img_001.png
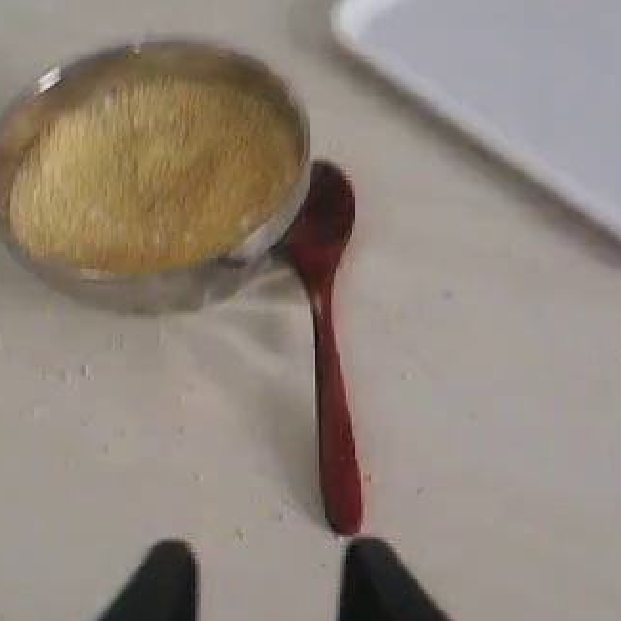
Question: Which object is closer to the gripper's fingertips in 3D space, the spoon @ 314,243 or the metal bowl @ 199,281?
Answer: the metal bowl

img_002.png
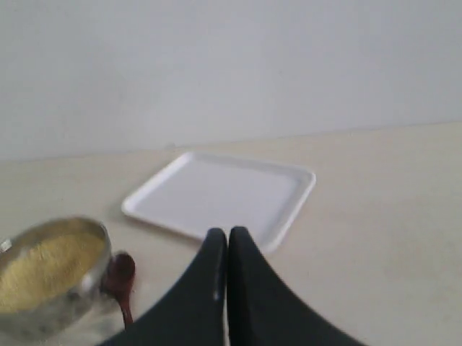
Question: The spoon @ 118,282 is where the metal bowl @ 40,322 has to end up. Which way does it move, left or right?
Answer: right

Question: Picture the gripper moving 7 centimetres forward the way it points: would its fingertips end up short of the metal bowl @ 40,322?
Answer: yes

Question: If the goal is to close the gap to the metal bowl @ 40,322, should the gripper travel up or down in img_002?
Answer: down

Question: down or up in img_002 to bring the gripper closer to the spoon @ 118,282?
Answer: down

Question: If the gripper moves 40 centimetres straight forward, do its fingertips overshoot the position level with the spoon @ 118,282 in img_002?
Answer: yes

